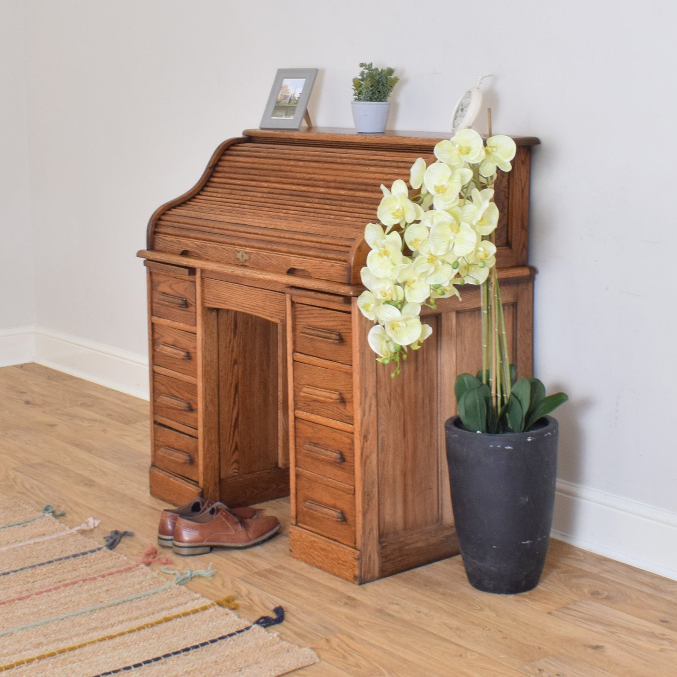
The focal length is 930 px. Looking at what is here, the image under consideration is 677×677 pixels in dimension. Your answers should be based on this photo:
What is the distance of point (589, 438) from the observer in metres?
2.47

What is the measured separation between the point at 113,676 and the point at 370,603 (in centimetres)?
62

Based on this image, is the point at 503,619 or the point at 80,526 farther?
the point at 80,526

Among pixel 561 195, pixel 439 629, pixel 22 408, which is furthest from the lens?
pixel 22 408

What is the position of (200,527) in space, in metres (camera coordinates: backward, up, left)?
(-2.46, -0.50, 0.36)

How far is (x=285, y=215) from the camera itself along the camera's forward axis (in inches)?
98.7

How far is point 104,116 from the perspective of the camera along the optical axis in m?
4.05

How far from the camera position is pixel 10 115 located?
454 cm

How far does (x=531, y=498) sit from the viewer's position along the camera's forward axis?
214cm

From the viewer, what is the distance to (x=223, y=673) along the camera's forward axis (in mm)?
1860

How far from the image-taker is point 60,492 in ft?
9.53

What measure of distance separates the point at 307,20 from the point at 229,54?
0.43 metres

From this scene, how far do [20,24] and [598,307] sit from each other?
11.0 feet

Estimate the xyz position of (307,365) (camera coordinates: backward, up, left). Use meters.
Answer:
(-2.35, -0.07, 0.08)

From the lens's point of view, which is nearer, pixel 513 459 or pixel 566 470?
pixel 513 459

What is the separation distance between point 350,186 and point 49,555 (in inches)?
48.6

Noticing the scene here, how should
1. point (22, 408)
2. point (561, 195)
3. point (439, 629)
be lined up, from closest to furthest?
1. point (439, 629)
2. point (561, 195)
3. point (22, 408)

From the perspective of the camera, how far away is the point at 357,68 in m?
2.97

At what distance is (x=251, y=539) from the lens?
2.51 meters

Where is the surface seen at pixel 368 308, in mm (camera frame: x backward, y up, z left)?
(-2055, 65, -65)

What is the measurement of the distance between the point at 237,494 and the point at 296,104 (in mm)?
1229

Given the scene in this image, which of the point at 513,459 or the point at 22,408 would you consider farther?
the point at 22,408

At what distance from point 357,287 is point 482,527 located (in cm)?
63
